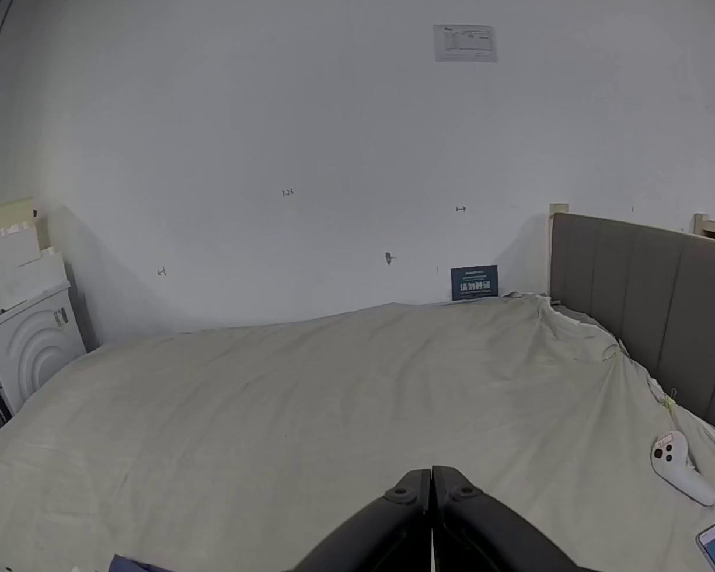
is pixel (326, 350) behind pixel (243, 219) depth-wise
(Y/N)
N.

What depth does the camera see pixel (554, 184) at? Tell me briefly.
Around 104.6 cm.

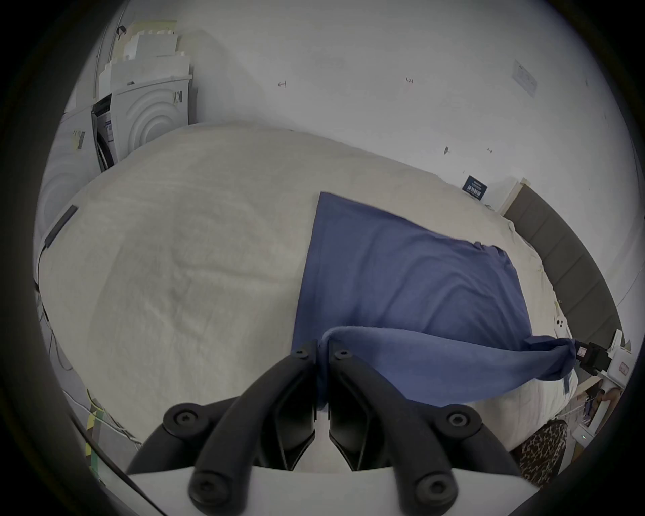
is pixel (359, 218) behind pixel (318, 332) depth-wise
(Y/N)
Y.

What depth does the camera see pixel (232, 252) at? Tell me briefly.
Around 25.9 cm.

